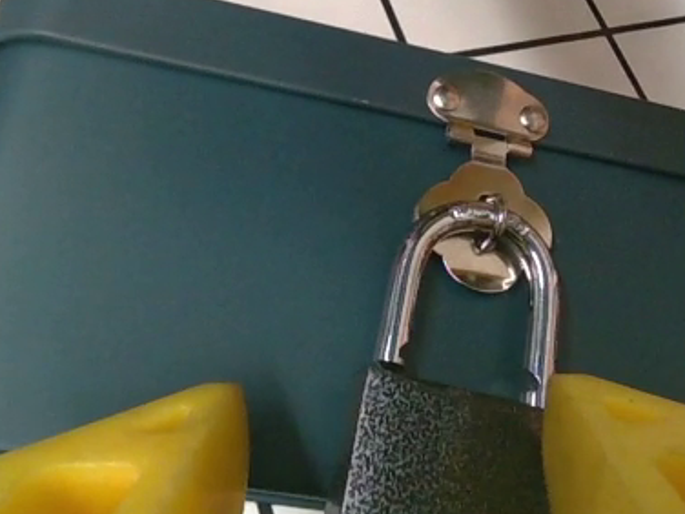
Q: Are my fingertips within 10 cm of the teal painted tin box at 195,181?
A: Yep
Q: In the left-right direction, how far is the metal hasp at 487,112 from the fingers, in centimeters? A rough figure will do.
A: 2 to the right
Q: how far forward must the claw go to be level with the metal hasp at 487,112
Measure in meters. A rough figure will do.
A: 0.05
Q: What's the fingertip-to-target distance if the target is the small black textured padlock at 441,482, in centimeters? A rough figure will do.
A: 1
